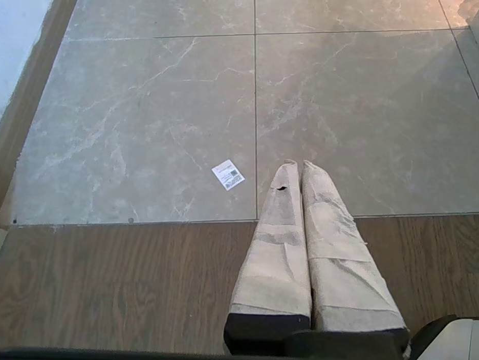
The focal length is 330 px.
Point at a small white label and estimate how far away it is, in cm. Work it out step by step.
Pixel: (229, 176)
Edges: (220, 164), (236, 185)
Apparent size = sqrt((236 - 220)^2 + (185 - 164)^2) = 26 px
Physical size ≈ 6.7 cm
Distance = focal length * physical size / apparent size = 330 * 6.7 / 26 = 85.0 cm
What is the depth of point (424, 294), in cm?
67.6
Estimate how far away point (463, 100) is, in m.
0.900
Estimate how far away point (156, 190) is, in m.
0.783
